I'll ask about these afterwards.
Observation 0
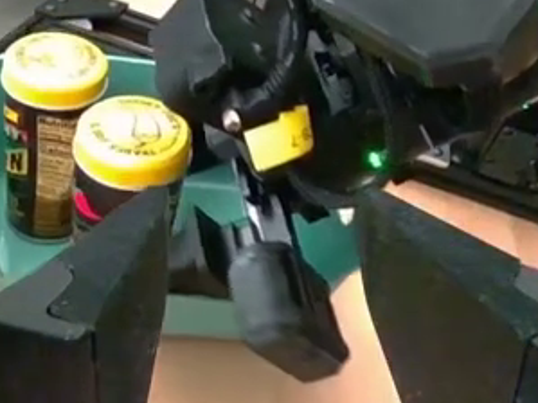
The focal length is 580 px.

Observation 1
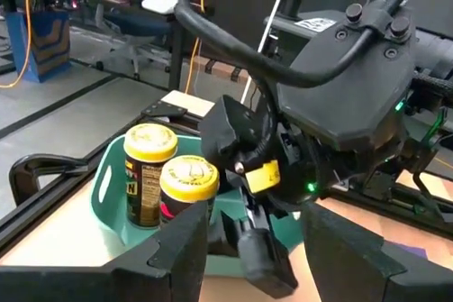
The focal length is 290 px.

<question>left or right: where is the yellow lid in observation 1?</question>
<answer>left</answer>
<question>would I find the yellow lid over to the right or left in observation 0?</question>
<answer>left</answer>
